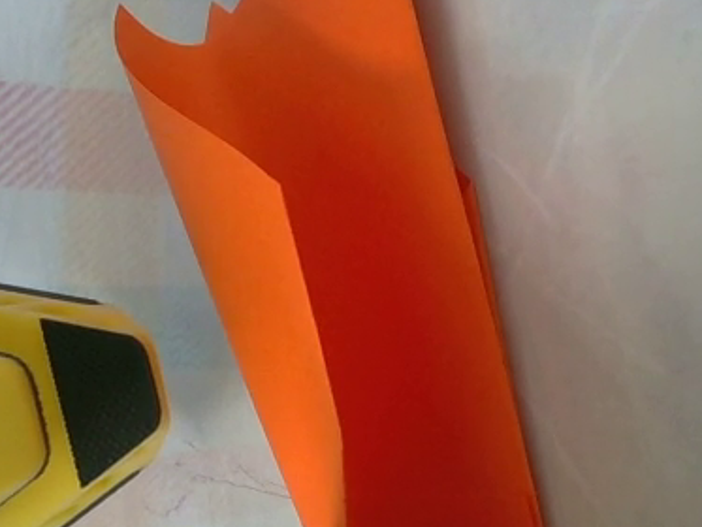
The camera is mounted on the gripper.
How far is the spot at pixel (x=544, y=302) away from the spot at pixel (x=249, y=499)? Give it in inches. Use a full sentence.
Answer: The spot at pixel (x=544, y=302) and the spot at pixel (x=249, y=499) sit about 3.6 inches from each other.
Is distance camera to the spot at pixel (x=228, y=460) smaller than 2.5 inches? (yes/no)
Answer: no
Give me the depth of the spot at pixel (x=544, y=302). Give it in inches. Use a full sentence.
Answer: The distance from the camera to the spot at pixel (x=544, y=302) is 3.2 inches.
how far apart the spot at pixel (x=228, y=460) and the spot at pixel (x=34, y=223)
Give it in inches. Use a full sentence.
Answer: As the crow flies, the spot at pixel (x=228, y=460) to the spot at pixel (x=34, y=223) is 9.8 inches.
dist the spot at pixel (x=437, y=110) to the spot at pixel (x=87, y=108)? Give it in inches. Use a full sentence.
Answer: As the crow flies, the spot at pixel (x=437, y=110) to the spot at pixel (x=87, y=108) is 8.0 inches.
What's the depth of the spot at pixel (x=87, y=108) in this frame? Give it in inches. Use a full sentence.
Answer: Looking through the camera, the spot at pixel (x=87, y=108) is about 10.3 inches away.
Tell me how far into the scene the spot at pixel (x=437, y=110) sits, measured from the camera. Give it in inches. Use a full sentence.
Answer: The depth at the spot at pixel (x=437, y=110) is 3.6 inches.
